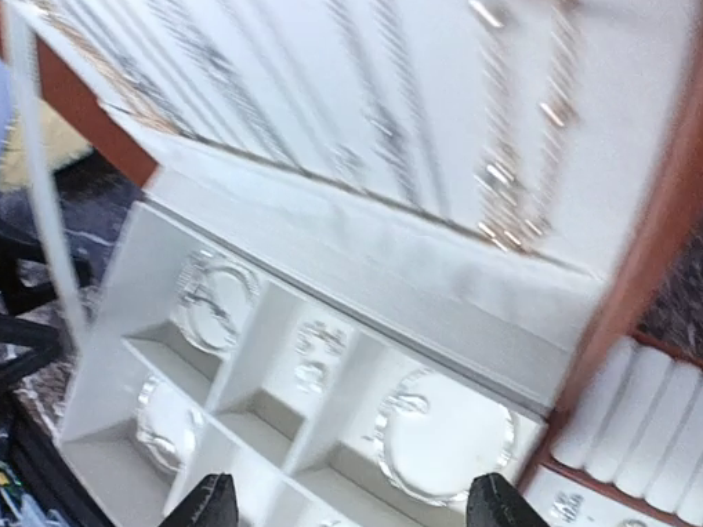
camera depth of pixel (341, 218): 152 millimetres
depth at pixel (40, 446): 350 millimetres
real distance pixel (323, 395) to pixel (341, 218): 85 millimetres
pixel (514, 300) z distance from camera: 132 millimetres
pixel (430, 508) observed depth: 197 millimetres
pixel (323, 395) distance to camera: 198 millimetres
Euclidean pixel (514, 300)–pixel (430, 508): 122 millimetres
